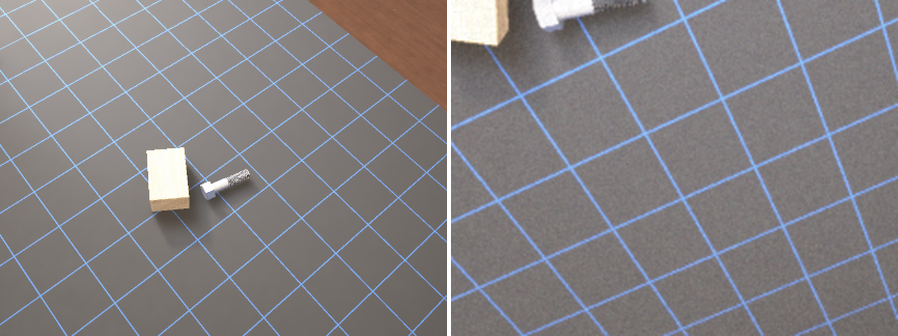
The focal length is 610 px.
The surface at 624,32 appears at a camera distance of 383 millimeters.
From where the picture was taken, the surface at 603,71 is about 394 millimeters away.
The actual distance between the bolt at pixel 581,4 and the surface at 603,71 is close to 47 millimeters.
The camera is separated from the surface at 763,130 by 415 millimeters.
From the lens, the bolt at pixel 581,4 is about 361 millimeters away.
